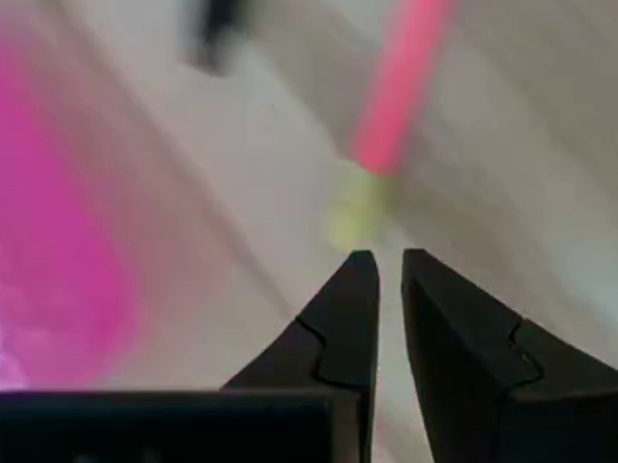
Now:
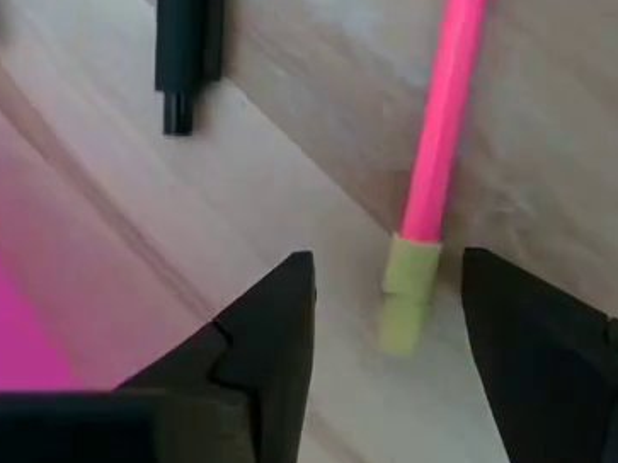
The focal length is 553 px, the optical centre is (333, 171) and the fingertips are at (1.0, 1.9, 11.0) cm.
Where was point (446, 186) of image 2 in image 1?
[399, 138]
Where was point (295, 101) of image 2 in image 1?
[297, 58]
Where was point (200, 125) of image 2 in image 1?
[221, 62]
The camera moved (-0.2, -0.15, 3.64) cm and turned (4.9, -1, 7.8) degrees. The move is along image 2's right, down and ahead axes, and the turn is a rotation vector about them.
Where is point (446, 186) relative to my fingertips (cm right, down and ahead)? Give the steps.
Same point in image 1: (399, 138)
Lens distortion: small
Without the rotation = (399, 138) rotated by (-4.9, 1, -7.8) degrees = (407, 176)
Parallax in x = 407 − 446 = -39 px
Pixels from centre = 407 − 333 = 74 px
Depth = (focal length × move right − pixels from centre × move ahead) / parallax = (553 × (-0.2) − 74 × 3.64) / (-39) = (-110.6 − 269.36) / (-39) = -379.96 / (-39) = 9.7 cm
Right of the camera = (x − centre x) × depth / focal length = (446 − 333) × 9.7 / 553 = 2.0 cm
Down from the camera = (y − centre y) × depth / focal length = (186 − 171) × 9.7 / 553 = 0.3 cm
Offset = (right, down, depth) − fingertips = (2.0, 0.3, 9.7) − (1.0, 1.9, 11.0) = (1.0, -1.6, -1.3) cm
If I closed now, would that point be between the fingertips? no
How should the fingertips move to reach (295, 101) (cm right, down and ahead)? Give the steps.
Same point in image 1: (297, 58)
Lens distortion: small
Without the rotation = (297, 58) rotated by (-4.9, 1, -7.8) degrees = (295, 112)
Parallax in y = 112 − 101 = 11 px
Pixels from centre = 112 − 171 = -59 px
Depth = (focal length × move down − pixels from centre × move ahead) / parallax = (553 × (-0.15) − (-59) × 3.64) / 11 = (-82.95 − (-214.76)) / 11 = 131.81 / 11 = 12.0 cm
Right of the camera = (x − centre x) × depth / focal length = (295 − 333) × 12.0 / 553 = -0.8 cm
Down from the camera = (y − centre y) × depth / focal length = (101 − 171) × 12.0 / 553 = -1.5 cm
Offset = (right, down, depth) − fingertips = (-0.8, -1.5, 12.0) − (1.0, 1.9, 11.0) = (-1.8, -3.4, 1.0) cm
If I closed now, would that point be between the fingertips? no
